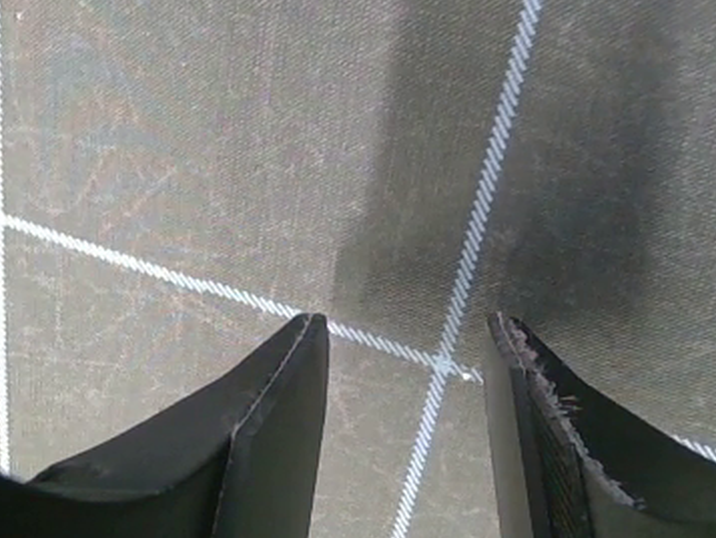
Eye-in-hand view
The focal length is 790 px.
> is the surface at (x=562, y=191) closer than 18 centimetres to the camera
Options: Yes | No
Yes
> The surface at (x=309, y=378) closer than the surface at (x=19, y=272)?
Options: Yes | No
Yes
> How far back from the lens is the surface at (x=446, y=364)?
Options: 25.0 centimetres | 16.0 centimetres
16.0 centimetres
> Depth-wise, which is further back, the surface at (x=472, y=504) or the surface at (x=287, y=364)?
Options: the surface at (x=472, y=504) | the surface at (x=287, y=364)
the surface at (x=472, y=504)
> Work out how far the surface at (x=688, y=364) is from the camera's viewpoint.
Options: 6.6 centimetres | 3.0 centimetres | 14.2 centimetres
14.2 centimetres
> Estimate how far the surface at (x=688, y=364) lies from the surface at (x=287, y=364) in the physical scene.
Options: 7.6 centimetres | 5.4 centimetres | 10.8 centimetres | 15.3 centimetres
7.6 centimetres
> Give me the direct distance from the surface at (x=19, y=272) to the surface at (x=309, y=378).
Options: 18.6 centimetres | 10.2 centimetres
10.2 centimetres
